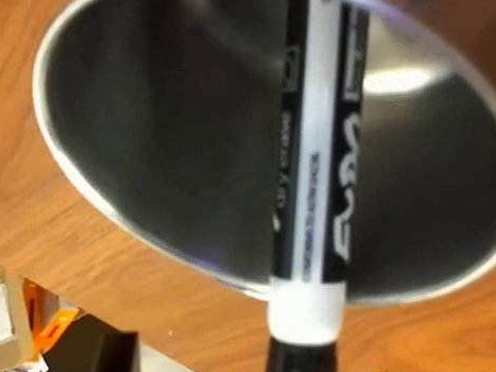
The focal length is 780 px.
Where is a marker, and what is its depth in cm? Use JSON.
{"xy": [325, 22], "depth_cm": 16.2}
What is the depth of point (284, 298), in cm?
17.1
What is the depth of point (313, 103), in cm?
16.5
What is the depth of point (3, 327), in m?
1.563
